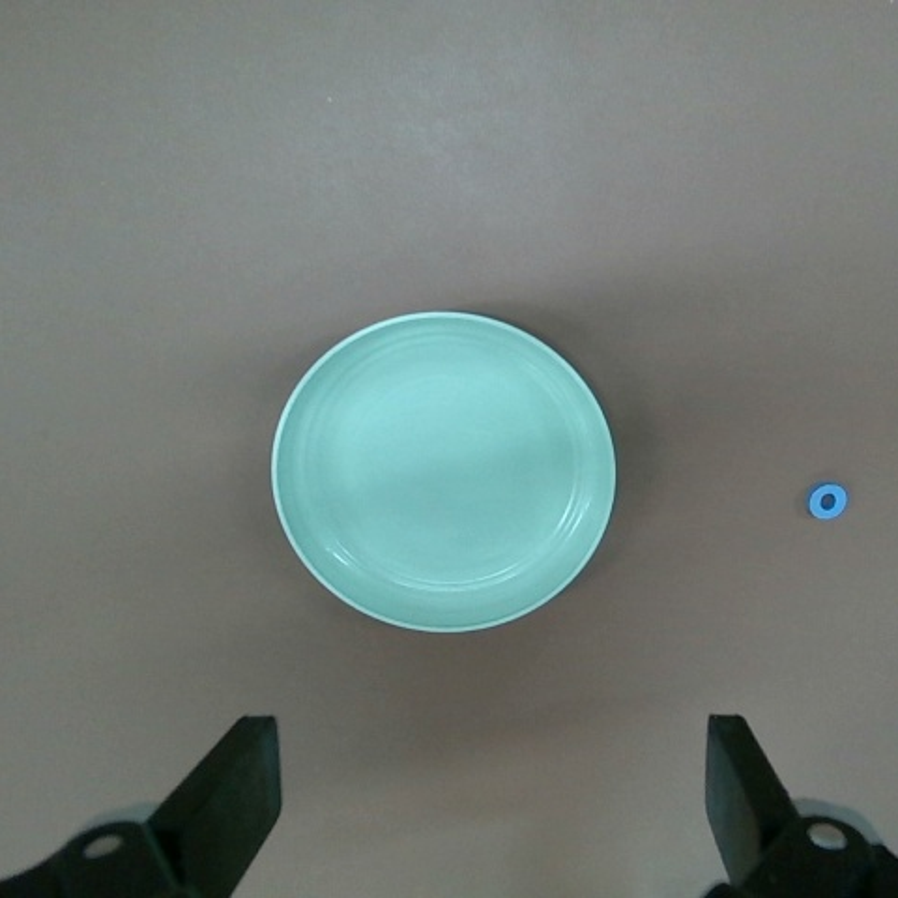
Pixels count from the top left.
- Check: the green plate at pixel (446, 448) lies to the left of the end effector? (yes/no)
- yes
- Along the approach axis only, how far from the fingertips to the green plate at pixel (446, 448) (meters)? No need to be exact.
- 0.28 meters
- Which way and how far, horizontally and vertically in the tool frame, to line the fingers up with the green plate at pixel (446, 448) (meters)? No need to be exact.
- 0.05 meters to the left / 0.04 meters up
